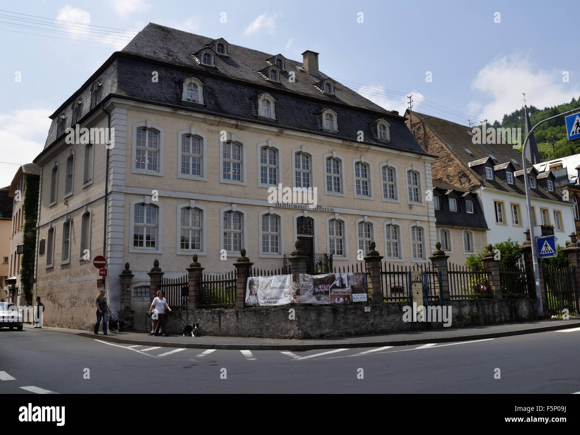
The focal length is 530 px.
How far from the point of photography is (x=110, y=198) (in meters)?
22.5

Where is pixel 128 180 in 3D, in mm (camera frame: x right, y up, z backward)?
(-7001, 1597, -22940)

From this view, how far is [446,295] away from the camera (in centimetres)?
1852

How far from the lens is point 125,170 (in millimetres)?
22909

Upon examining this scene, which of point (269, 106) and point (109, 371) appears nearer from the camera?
point (109, 371)

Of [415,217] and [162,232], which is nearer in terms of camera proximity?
[162,232]

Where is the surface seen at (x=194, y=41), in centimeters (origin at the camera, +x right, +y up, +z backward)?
(-533, 981, -2964)

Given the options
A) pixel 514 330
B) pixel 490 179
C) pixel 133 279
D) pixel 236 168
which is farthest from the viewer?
pixel 490 179

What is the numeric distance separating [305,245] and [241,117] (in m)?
7.37

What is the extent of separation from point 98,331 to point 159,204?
19.6ft

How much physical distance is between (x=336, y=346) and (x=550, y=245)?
11.9 meters

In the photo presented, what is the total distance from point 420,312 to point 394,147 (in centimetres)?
1637

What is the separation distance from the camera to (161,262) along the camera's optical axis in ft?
76.2

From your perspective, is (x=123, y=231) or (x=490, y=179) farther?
(x=490, y=179)

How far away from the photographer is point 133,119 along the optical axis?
2347 cm

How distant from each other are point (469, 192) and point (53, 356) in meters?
33.1

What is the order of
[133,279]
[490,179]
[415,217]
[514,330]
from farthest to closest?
1. [490,179]
2. [415,217]
3. [133,279]
4. [514,330]

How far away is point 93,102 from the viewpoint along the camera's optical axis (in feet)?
83.8

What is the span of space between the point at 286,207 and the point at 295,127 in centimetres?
436

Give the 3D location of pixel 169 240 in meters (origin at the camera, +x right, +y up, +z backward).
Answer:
(-5.35, -1.03, -23.57)

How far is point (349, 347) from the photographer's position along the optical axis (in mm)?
13922

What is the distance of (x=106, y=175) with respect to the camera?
22.9m

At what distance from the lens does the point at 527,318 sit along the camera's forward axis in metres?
21.1
